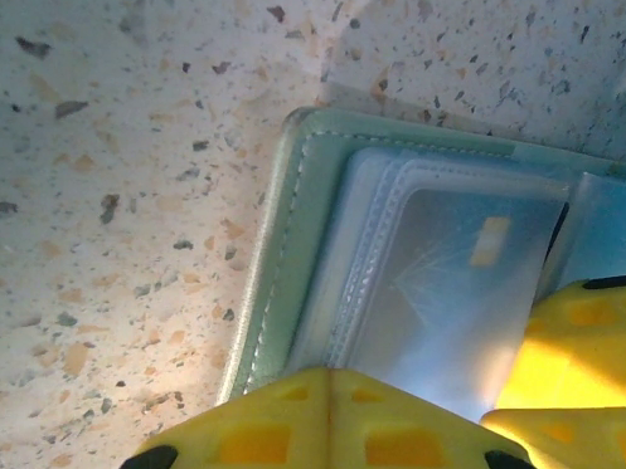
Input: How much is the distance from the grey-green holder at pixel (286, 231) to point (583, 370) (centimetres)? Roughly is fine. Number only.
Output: 8
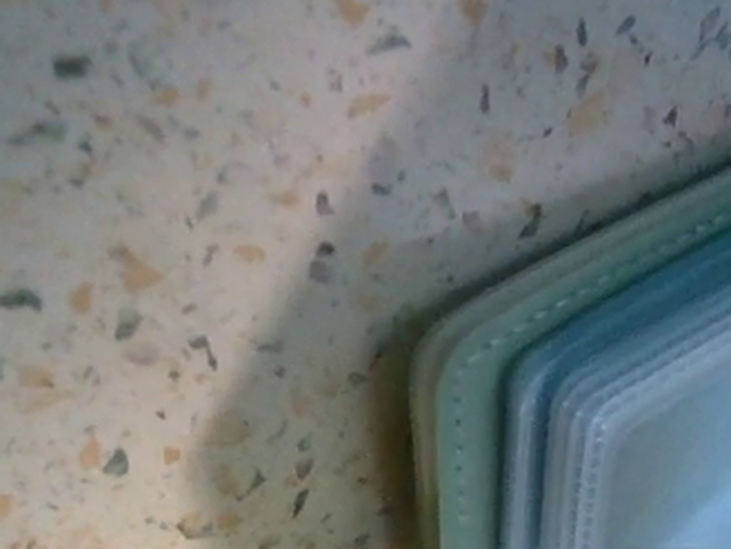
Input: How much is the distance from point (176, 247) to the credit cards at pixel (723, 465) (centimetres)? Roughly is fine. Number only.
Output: 7
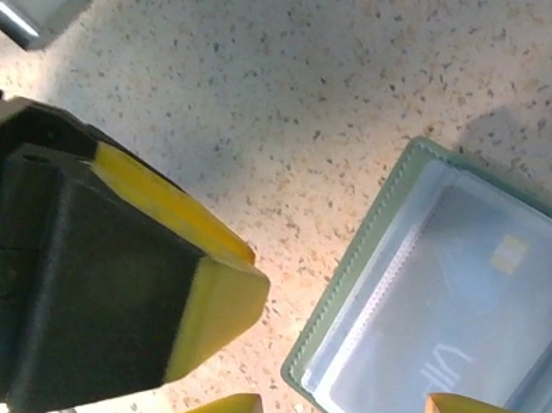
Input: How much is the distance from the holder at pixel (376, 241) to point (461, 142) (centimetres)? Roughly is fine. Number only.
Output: 5
